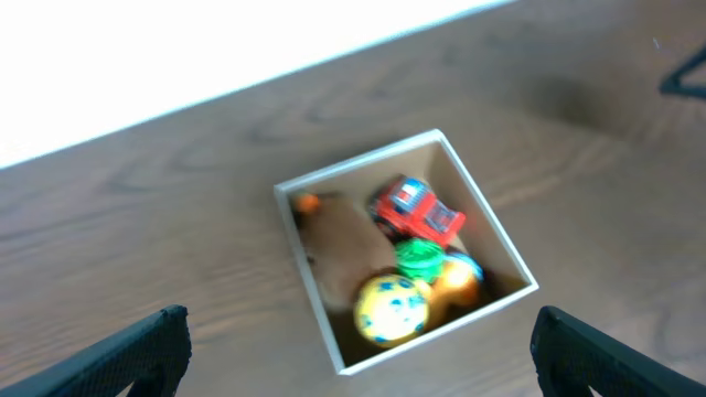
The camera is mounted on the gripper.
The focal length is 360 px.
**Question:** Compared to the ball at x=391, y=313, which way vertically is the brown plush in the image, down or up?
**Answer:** up

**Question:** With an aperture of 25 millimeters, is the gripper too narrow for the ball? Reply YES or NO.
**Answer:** YES

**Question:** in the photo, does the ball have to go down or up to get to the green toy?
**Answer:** up

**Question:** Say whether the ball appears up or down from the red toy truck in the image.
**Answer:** down

